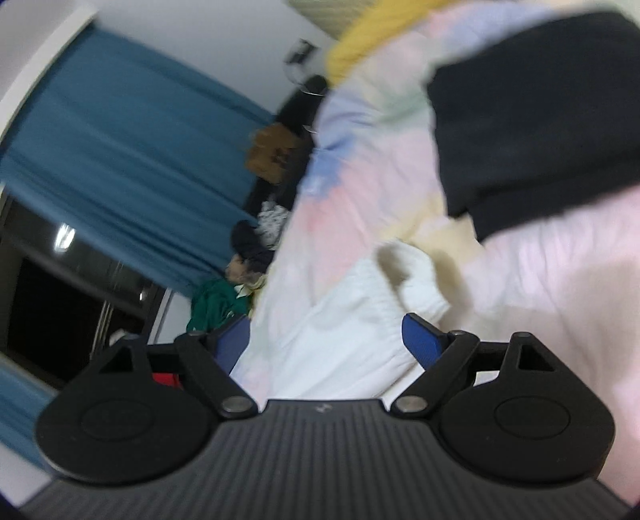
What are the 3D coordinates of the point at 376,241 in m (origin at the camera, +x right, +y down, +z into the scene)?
(0.076, -0.023, 0.444)

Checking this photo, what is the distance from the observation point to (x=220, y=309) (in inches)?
53.13

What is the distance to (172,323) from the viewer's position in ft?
5.17

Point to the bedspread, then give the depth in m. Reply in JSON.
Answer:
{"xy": [540, 300], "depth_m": 0.217}

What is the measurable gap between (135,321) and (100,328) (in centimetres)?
26.7

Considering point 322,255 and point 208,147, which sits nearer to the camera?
point 322,255

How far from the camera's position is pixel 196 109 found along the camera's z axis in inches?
59.01

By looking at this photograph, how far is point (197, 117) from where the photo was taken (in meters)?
1.50

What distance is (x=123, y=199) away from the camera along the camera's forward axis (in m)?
1.28

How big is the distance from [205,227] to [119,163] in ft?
2.08

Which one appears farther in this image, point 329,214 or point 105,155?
point 105,155

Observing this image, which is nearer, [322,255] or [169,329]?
[322,255]

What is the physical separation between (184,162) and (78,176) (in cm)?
63.8

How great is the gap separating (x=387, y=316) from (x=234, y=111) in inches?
69.97

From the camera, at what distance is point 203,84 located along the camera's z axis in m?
1.52

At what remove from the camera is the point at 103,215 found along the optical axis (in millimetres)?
1242

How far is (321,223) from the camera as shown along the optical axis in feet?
1.95

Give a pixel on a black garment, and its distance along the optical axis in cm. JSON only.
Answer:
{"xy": [532, 120], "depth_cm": 19.0}

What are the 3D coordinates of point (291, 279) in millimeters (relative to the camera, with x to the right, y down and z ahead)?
(-69, 48, 602)
